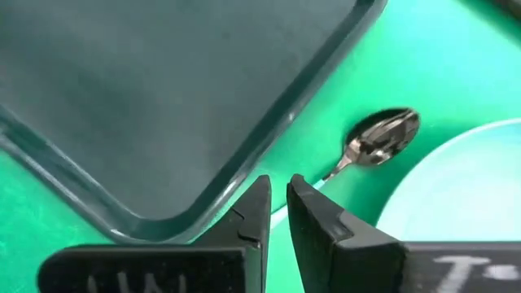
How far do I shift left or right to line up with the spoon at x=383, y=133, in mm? 94 millimetres to the right.
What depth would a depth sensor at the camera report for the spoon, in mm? 221 millimetres.
